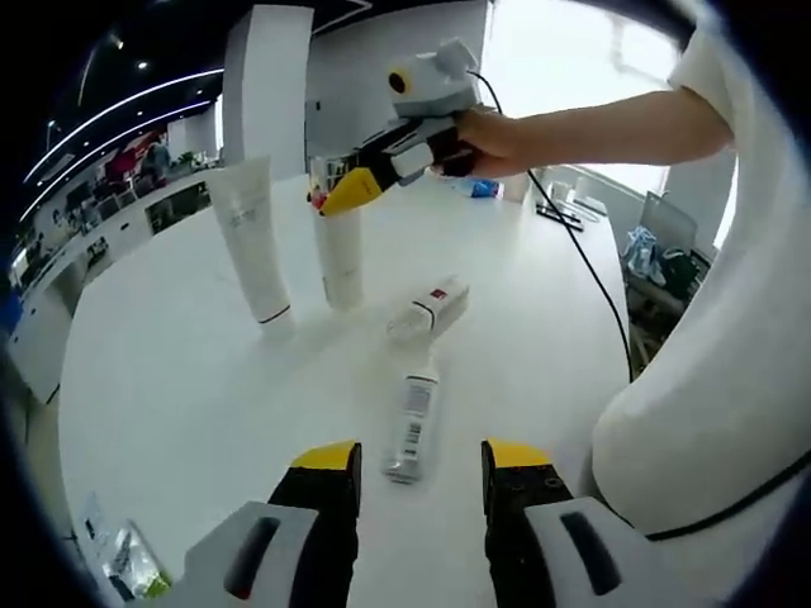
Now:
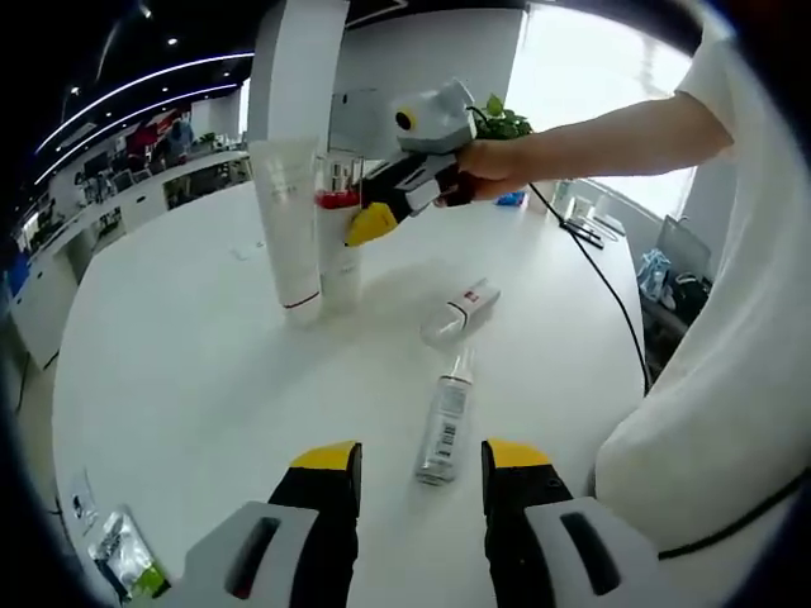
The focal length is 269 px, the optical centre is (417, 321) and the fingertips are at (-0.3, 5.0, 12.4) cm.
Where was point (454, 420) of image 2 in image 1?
[419, 419]
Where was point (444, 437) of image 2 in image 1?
[409, 436]
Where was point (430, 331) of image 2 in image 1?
[397, 332]
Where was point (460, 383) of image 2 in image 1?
[425, 382]
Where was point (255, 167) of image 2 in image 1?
[213, 196]
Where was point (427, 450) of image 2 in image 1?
[395, 449]
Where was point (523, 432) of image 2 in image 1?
[506, 427]
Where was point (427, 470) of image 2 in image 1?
[395, 469]
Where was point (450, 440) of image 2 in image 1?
[415, 438]
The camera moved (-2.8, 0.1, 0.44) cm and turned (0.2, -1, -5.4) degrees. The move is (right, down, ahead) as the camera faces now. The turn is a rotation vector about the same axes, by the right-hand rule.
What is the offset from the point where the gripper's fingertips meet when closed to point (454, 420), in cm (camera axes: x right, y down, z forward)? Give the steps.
In image 1: (419, 419)
Lens distortion: small
Without the rotation = (419, 419) rotated by (-0.2, 1, 5.4) degrees = (414, 420)
Parallax in x = 414 − 454 = -40 px
Pixels from centre = 414 − 417 = -3 px
Depth = (focal length × move right − pixels from centre × move ahead) / parallax = (269 × (-2.8) − (-3) × 0.44) / (-40) = (-753.2 − (-1.32)) / (-40) = -751.88 / (-40) = 18.8 cm
Right of the camera ≈ 2.7 cm
Down from the camera ≈ 7.3 cm
From the fingertips = (right, down, depth) − fingertips = (2.7, 7.3, 18.8) − (-0.3, 5.0, 12.4) = (3.0, 2.3, 6.4) cm
Between the fingers? no
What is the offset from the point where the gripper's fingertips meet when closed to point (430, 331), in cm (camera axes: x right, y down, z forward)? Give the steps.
In image 1: (397, 332)
Lens distortion: small
Without the rotation = (397, 332) rotated by (-0.2, 1, 5.4) degrees = (401, 331)
Parallax in x = 401 − 430 = -29 px
Pixels from centre = 401 − 417 = -16 px
Depth = (focal length × move right − pixels from centre × move ahead) / parallax = (269 × (-2.8) − (-16) × 0.44) / (-29) = (-753.2 − (-7.04)) / (-29) = -746.16 / (-29) = 25.7 cm
Right of the camera = (x − centre x) × depth / focal length = (430 − 417) × 25.7 / 269 = 1.2 cm
Down from the camera = (y − centre y) × depth / focal length = (331 − 321) × 25.7 / 269 = 1.0 cm
From the fingertips = (right, down, depth) − fingertips = (1.2, 1.0, 25.7) − (-0.3, 5.0, 12.4) = (1.5, -4.0, 13.3) cm
Between the fingers? no
